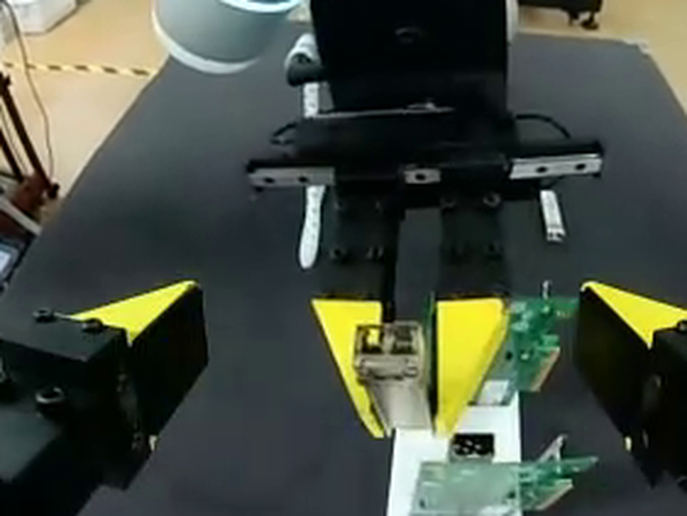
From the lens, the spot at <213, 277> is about 42.3 cm away.
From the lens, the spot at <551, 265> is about 40.0 cm away.
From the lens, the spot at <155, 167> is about 51.8 cm away.
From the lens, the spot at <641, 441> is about 8.0 cm away.
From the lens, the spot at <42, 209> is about 151.1 cm away.
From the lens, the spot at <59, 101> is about 191.9 cm away.
